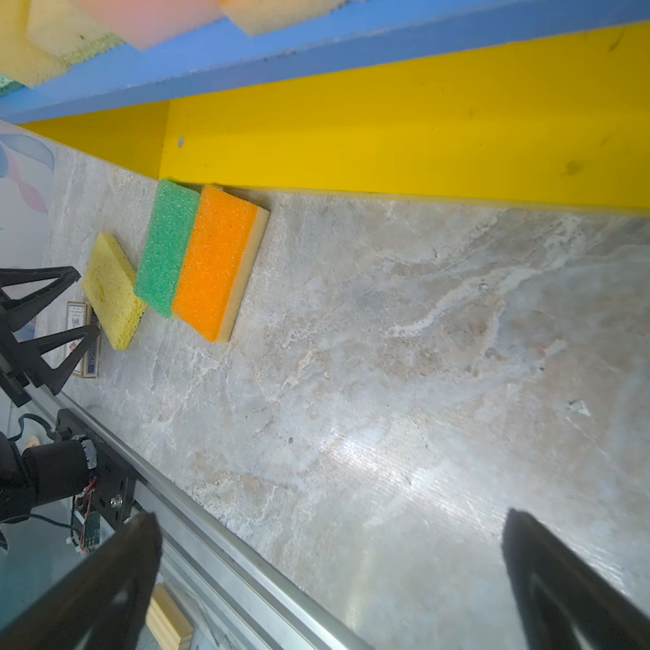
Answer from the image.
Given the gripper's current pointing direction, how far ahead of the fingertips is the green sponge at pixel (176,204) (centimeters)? 30.4 cm
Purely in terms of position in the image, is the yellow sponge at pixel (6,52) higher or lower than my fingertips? higher
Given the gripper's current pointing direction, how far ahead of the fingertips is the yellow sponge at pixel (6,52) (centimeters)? 17.5 cm
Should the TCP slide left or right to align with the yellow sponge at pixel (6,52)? left
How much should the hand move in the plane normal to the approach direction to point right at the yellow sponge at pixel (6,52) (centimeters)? 16.9 cm left / 12.2 cm up
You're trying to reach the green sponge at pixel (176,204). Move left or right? left
